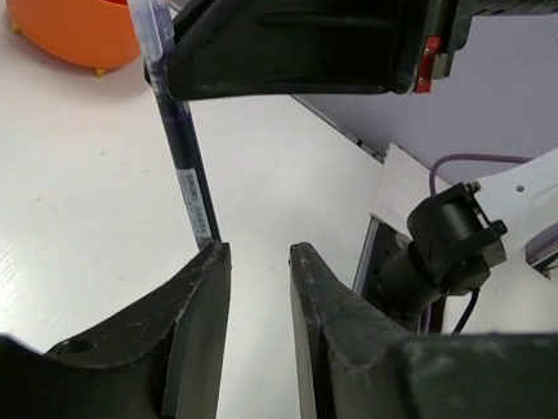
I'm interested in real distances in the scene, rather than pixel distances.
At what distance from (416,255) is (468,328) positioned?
0.157m

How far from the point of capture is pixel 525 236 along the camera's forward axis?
1.423 feet

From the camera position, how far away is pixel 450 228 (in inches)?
17.55

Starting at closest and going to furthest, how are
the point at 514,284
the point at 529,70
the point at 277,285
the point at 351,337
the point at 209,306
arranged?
the point at 351,337
the point at 209,306
the point at 277,285
the point at 529,70
the point at 514,284

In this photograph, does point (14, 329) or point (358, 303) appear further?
point (14, 329)

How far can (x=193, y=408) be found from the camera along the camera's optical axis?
0.290 feet

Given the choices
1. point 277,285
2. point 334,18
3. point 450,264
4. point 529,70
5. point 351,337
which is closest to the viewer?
point 351,337

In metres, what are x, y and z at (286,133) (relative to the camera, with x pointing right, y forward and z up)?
(0.010, 0.646, 0.098)

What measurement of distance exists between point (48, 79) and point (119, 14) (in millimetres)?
95

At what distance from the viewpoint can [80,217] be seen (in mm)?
410

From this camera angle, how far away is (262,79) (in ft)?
0.539

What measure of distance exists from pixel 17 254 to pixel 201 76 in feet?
0.912

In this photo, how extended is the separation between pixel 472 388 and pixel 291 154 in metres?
0.597

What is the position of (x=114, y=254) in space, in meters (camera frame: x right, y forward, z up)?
(-0.133, 0.405, -0.036)

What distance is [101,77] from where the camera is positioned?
524mm

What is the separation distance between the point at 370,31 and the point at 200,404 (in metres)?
0.133

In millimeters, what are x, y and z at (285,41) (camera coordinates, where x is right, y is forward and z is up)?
(2, 163, 55)

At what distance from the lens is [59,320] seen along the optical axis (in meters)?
0.351

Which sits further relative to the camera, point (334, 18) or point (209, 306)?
point (334, 18)

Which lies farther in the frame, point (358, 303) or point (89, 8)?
point (89, 8)

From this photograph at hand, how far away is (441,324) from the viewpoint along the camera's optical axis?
0.573 metres

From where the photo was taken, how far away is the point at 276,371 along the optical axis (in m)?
0.418

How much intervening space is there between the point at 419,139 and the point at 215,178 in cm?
37.0
